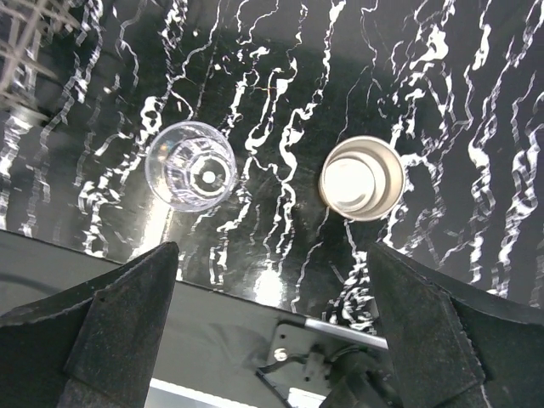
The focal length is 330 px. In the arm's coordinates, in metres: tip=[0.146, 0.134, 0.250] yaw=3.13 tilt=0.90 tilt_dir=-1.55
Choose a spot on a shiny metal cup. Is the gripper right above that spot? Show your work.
Shiny metal cup: at (362, 176)
Spot straight below the gripper: (283, 230)
Error right in the image ≈ 0.091 m
Error up in the image ≈ 0.062 m
Image right, in the arm's axes = (cos(yaw), sin(yaw)) = (cos(3.13), sin(3.13)) = (-1.000, 0.012)
Image up, in the arm's axes = (-sin(yaw), cos(yaw)) = (-0.012, -1.000)
Move = error right * image right + error up * image up = 0.091 * (-1.000, 0.012) + 0.062 * (-0.012, -1.000) = (-0.092, -0.061) m
Target = tip + move = (0.146, 0.134) + (-0.092, -0.061) = (0.054, 0.073) m
Distance to move = sqrt((-0.092)^2 + (-0.061)^2) = 0.110 m
Lined up (within 0.02 m)? 0.110 >= 0.02, so no
